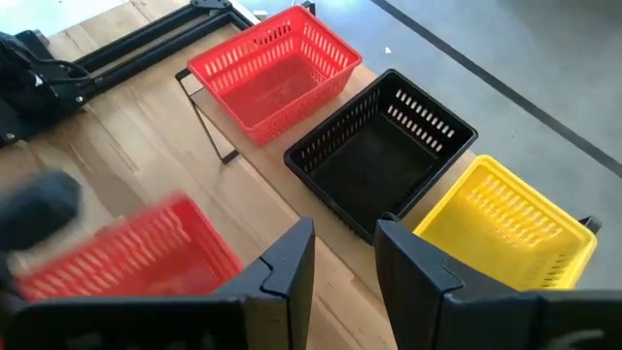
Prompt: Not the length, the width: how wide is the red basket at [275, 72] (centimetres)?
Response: 16.1

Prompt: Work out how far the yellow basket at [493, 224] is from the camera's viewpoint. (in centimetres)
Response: 31.8

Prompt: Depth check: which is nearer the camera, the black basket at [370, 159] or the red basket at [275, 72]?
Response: black basket

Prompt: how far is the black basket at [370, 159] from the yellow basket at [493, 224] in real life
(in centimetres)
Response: 14.0

